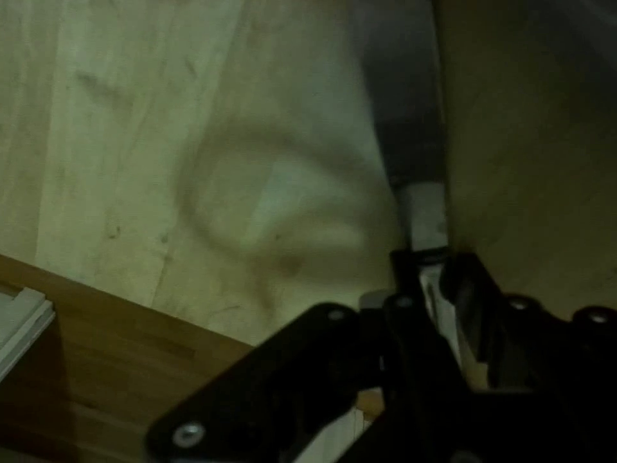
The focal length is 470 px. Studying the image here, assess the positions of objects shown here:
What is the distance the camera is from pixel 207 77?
0.144 m

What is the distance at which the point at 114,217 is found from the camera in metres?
0.178

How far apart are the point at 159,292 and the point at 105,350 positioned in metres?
1.613

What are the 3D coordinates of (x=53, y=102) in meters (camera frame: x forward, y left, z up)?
(0.156, 0.080, 0.041)

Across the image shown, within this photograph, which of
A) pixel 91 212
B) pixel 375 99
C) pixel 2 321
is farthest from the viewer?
pixel 2 321

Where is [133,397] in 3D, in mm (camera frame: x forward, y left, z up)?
(1769, 632, -604)

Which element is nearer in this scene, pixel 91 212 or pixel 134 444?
pixel 91 212

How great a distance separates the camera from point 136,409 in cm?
180.7

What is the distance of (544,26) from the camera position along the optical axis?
0.122 m

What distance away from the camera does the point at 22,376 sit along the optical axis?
5.813ft

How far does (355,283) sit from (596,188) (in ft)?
0.292

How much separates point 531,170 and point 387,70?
0.057m

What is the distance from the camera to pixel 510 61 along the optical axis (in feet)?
0.420

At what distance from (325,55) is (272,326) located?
0.366ft

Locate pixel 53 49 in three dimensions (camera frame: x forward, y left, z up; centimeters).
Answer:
(14.6, 7.5, 5.4)

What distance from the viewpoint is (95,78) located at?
0.149m

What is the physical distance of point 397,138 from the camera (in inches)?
5.59

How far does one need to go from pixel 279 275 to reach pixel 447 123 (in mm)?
84

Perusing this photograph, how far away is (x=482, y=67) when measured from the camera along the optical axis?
0.130 m

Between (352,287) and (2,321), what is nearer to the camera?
(352,287)

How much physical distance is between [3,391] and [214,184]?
2.085 metres

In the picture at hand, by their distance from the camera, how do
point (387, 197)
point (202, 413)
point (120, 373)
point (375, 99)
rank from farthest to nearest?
point (120, 373) > point (387, 197) > point (375, 99) > point (202, 413)
